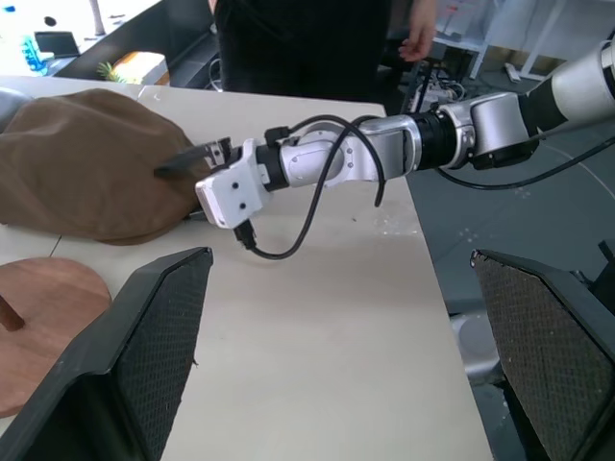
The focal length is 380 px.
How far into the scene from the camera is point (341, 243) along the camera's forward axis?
425 millimetres

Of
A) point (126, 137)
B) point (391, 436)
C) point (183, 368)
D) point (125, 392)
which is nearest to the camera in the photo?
point (125, 392)

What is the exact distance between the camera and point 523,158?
38.1 centimetres

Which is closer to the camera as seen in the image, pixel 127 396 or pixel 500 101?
pixel 127 396

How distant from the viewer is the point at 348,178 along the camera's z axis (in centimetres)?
36.3

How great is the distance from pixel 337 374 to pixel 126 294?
11.03 inches

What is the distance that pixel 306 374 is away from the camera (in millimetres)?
320

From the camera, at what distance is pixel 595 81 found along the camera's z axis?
0.31 m

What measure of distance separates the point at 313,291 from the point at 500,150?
23.1 cm

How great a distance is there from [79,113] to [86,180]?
7.8 centimetres

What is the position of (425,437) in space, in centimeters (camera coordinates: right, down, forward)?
(9.4, 15.9, 29.4)

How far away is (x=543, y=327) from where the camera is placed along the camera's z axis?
0.07 m

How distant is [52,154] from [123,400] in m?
0.39

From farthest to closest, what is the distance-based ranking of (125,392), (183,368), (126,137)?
1. (126,137)
2. (183,368)
3. (125,392)

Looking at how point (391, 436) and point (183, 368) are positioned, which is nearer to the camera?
point (183, 368)

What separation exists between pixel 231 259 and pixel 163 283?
0.33m

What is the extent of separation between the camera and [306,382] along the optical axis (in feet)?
1.03

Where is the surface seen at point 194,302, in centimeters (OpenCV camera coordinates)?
(-2.5, 1.6, 8.9)

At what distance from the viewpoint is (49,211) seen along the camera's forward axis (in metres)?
0.37

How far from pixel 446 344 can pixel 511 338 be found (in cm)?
29.2

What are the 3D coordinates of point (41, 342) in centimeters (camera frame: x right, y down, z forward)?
(-21.2, 8.8, 30.7)

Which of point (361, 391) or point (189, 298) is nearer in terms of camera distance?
point (189, 298)

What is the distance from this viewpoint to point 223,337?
0.34m
